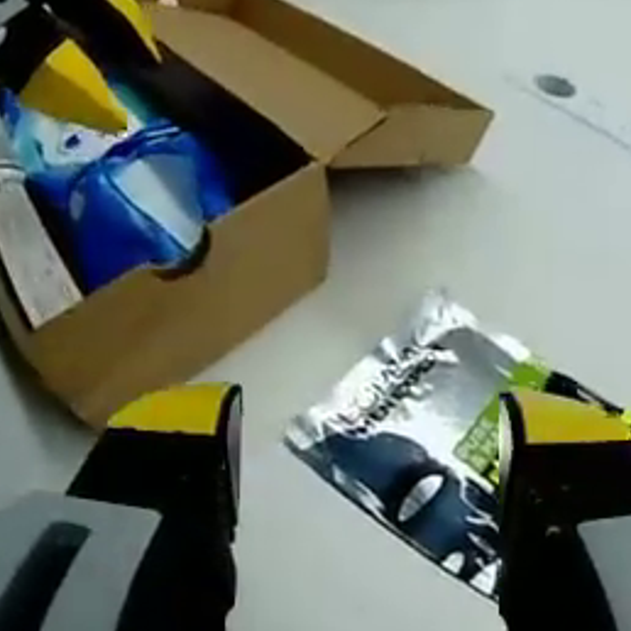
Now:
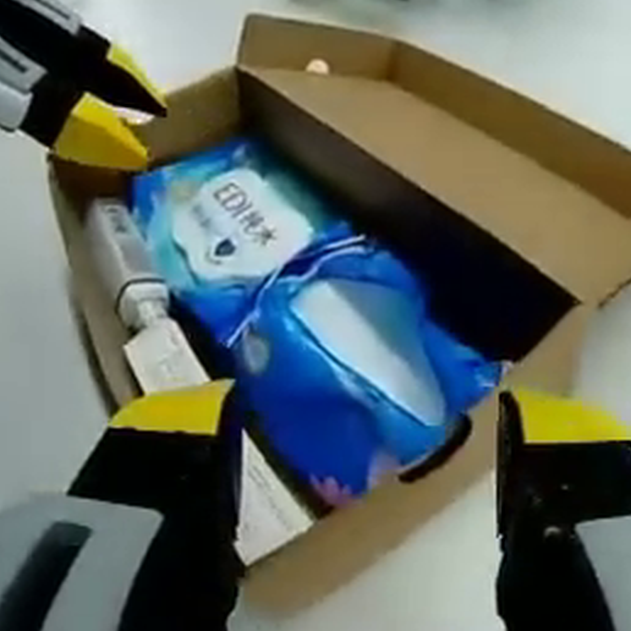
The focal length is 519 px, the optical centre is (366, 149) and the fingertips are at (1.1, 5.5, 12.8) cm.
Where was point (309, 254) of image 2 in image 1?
[133, 140]
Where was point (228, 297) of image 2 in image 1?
[67, 173]
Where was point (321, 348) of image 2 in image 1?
[124, 198]
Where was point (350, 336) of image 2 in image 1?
[151, 194]
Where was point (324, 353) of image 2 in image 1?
[125, 201]
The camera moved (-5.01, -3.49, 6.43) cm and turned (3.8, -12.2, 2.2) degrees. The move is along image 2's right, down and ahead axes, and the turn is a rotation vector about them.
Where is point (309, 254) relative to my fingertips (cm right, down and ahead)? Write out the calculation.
Same point in image 1: (133, 140)
Lens distortion: significant, but it mostly cancels in the depth
With the camera's turn undone = (133, 140) rotated by (-3.8, 12.2, -2.2) degrees = (256, 180)
Shift in y = 180 - 254 = -74 px
Pixels from centre = 180 - 149 = 31 px
Depth = (focal length × move down - pixels from centre × move ahead) / shift = (519 × (-3.49) - 31 × 6.43) / (-74) = (-1811.31 - 199.33) / (-74) = -2010.64 / (-74) = 27.2 cm
Right of the camera = (x - centre x) × depth / focal length = (309 - 366) × 27.2 / 519 = -3.0 cm
Down from the camera = (y - centre y) × depth / focal length = (254 - 149) × 27.2 / 519 = 5.5 cm
From the fingertips = (right, down, depth) - fingertips = (-3.0, 5.5, 27.2) - (1.1, 5.5, 12.8) = (-4.1, 0.0, 14.4) cm
Would closing now pinch that exact spot? no
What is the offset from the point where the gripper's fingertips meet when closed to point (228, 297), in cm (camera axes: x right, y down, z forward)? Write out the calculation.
Same point in image 1: (67, 173)
Lens distortion: significant, but it mostly cancels in the depth
With the camera's turn undone = (67, 173) rotated by (-3.8, 12.2, -2.2) degrees = (200, 213)
Shift in y = 213 - 297 = -84 px
Pixels from centre = 213 - 149 = 64 px
Depth = (focal length × move down - pixels from centre × move ahead) / shift = (519 × (-3.49) - 64 × 6.43) / (-84) = (-1811.31 - 411.52) / (-84) = -2222.83 / (-84) = 26.5 cm
Right of the camera ≈ -7.4 cm
Down from the camera ≈ 7.9 cm
From the fingertips = (right, down, depth) - fingertips = (-7.4, 7.9, 26.5) - (1.1, 5.5, 12.8) = (-8.5, 2.4, 13.7) cm
Would closing now pinch that exact spot? no
